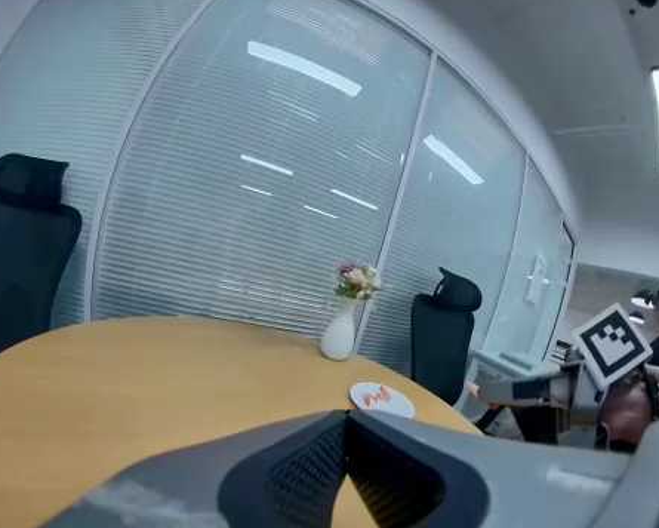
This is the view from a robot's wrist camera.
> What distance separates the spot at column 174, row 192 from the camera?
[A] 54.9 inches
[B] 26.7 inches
B
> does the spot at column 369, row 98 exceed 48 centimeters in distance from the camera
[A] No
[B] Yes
B
